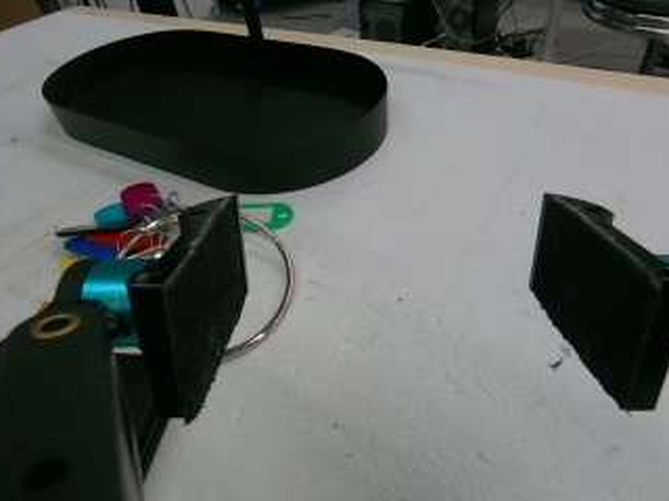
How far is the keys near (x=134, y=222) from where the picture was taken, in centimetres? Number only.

25.7

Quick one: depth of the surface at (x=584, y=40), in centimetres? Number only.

190.2

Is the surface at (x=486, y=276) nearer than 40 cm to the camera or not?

Yes

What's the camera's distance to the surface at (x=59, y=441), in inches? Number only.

2.0

